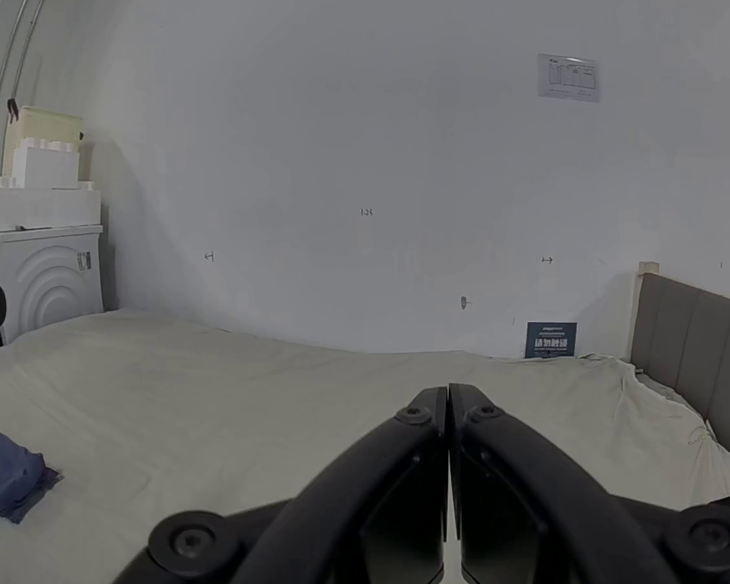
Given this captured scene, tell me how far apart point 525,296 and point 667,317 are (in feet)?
1.548

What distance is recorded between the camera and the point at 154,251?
1.482 metres

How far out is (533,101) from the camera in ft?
3.244

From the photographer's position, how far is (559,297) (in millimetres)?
1099

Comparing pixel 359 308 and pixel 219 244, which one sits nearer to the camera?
pixel 359 308

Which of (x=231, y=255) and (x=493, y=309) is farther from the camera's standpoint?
(x=231, y=255)

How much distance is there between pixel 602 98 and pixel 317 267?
1163mm

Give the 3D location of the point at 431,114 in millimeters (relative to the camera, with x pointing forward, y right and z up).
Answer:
(1084, 203, 578)

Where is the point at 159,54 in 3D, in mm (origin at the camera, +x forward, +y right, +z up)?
(1317, -1039, 1013)

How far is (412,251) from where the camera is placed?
119.2 centimetres

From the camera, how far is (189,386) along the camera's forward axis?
0.897m

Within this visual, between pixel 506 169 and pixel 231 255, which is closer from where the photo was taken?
pixel 506 169

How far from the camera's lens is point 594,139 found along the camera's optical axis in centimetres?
96.0

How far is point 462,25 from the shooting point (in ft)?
3.241

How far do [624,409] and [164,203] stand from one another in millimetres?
1759

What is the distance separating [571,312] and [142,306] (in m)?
1.801

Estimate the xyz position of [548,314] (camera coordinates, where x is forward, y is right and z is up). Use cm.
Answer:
(111.9, 60.8, -9.0)

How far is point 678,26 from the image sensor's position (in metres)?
0.747

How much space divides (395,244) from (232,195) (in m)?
0.658

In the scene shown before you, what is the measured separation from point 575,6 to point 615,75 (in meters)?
0.308

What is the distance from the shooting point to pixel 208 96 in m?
1.281
